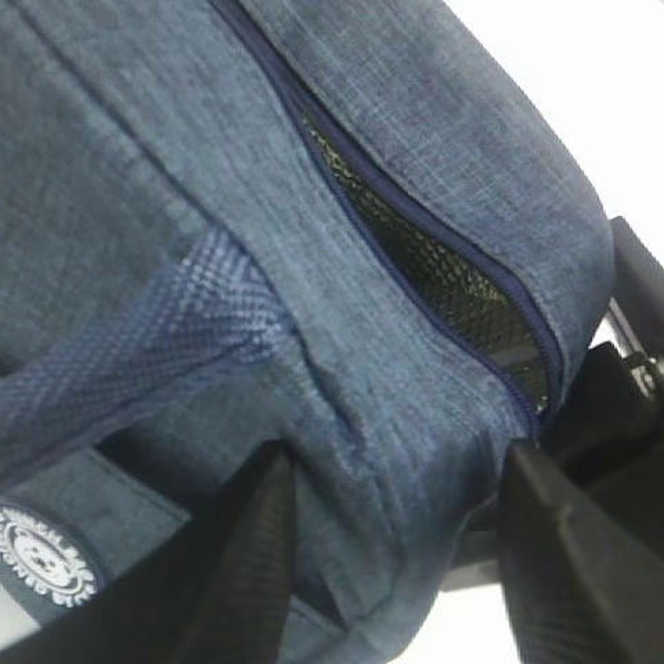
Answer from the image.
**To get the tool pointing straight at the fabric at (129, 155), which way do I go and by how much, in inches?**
1.6 in to the left / 2.4 in up

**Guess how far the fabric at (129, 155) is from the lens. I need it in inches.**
3.9 in

